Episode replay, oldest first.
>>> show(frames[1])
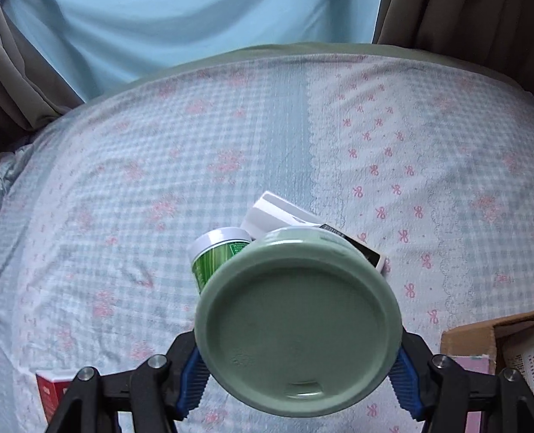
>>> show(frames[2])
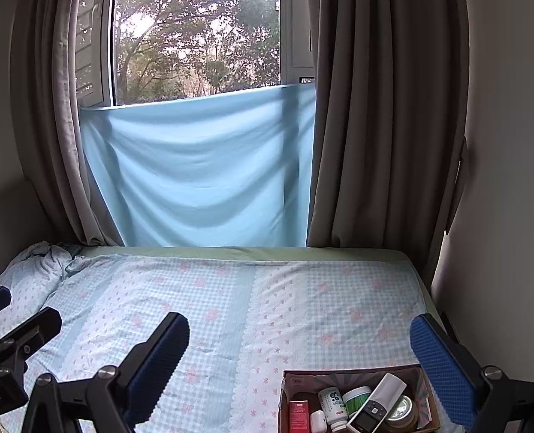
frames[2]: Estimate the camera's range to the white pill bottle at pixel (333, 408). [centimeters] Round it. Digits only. 44
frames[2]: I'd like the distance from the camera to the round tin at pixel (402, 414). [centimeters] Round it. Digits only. 37
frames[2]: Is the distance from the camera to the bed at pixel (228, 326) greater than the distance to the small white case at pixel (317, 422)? Yes
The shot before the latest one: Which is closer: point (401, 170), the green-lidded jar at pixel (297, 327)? green-lidded jar at pixel (297, 327)
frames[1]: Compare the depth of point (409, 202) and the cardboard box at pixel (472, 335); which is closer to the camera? cardboard box at pixel (472, 335)
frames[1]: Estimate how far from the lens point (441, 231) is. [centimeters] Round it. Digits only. 26
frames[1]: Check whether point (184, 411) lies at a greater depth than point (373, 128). No
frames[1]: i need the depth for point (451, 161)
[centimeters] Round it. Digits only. 30
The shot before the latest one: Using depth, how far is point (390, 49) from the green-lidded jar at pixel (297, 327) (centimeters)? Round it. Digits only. 61
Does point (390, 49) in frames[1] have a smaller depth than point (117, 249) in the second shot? Yes
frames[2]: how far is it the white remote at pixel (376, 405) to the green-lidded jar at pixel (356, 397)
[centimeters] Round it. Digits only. 5
